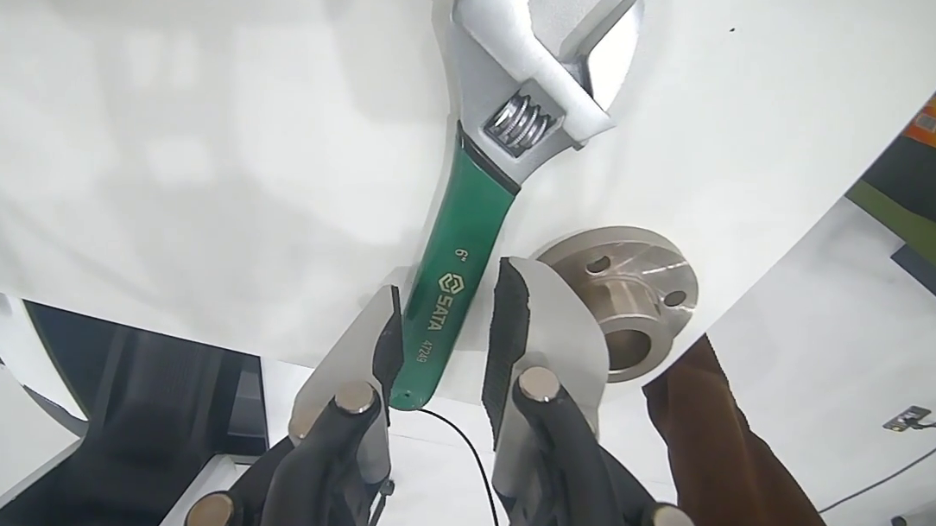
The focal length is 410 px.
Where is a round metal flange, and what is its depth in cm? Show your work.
Location: (634, 281)
Opposite edges: (594, 230), (667, 354)
Apparent span = √((667 − 594)² + (354 − 230)²) = 144 px
Physical span ≈ 4.4 cm
Depth = focal length × physical span ÷ apparent span = 410 × 4.4 ÷ 144 = 12.5 cm
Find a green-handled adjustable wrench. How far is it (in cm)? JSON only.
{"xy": [530, 103], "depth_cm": 9.1}
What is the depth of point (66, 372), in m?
0.569
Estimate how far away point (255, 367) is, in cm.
69.9
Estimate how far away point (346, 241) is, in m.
0.126
